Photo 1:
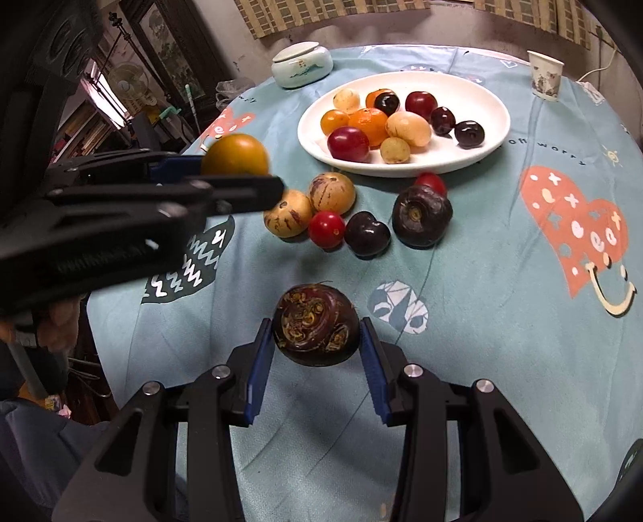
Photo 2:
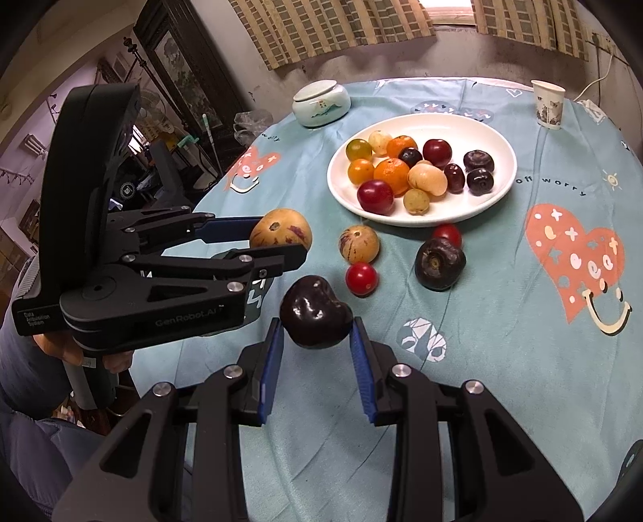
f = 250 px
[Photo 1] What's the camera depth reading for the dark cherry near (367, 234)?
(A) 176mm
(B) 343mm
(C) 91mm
(A) 176mm

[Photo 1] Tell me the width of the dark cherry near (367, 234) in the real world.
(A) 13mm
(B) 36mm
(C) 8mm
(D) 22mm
(B) 36mm

